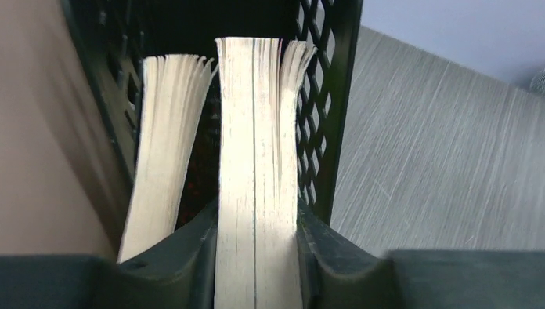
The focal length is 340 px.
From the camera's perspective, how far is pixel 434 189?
36.6 centimetres

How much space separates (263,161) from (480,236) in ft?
1.04

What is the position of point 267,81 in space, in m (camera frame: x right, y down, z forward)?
(-0.002, -0.026, 0.123)

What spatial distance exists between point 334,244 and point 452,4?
482 mm

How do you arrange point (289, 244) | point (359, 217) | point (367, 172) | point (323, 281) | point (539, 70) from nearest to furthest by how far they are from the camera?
point (323, 281), point (289, 244), point (359, 217), point (367, 172), point (539, 70)

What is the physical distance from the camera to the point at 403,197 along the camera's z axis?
0.36 meters

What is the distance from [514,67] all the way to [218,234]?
53.1 centimetres

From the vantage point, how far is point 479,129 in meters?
0.41

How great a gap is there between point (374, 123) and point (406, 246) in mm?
150

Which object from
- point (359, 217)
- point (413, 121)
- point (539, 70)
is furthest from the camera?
point (539, 70)

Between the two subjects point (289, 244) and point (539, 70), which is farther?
point (539, 70)

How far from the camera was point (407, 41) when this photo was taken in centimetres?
51.6

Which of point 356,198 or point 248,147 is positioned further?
point 356,198

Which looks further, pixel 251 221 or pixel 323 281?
pixel 251 221

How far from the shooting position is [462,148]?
1.301 ft

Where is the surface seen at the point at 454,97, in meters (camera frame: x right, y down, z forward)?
(0.233, -0.073, 0.439)

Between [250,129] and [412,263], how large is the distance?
0.279 feet

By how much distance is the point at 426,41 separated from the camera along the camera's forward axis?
503 millimetres

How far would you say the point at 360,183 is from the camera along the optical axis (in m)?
0.36

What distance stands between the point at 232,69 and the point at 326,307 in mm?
85

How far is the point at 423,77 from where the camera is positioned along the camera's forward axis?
456mm

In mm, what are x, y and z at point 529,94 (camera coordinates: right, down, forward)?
(335, -78, 448)

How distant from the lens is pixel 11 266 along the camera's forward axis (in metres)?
0.03
